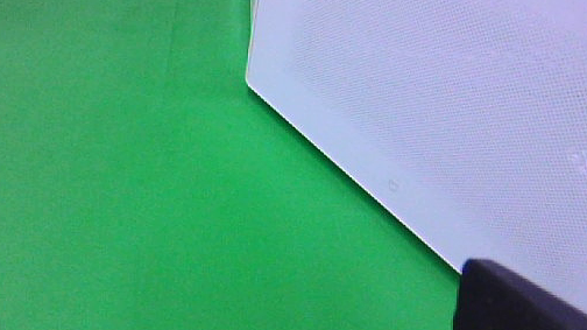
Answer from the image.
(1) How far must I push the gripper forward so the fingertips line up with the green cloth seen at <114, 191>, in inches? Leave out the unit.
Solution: 12.7
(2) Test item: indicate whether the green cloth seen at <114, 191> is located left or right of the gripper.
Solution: left
